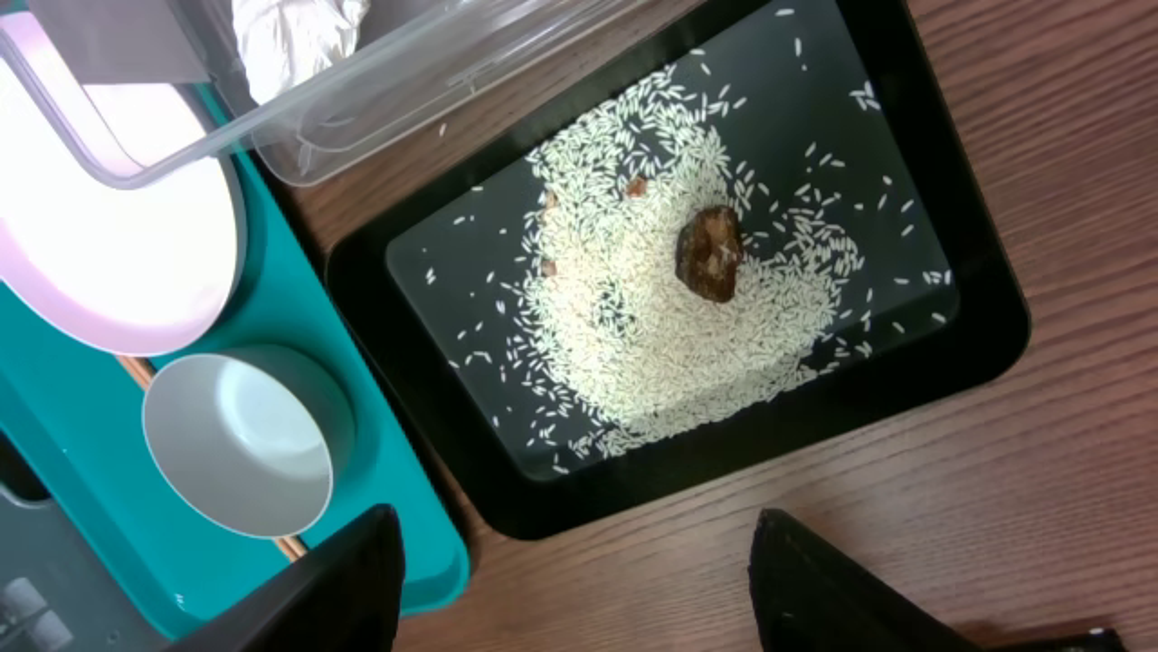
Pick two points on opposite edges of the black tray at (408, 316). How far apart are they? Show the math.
True size: about 27.5 cm
Edges: (381, 378), (960, 145)
Apparent size = sqrt((960 - 381)^2 + (378 - 145)^2) = 624 px
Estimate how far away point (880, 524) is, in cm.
31.6
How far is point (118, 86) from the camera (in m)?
0.23
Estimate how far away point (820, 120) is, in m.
0.25
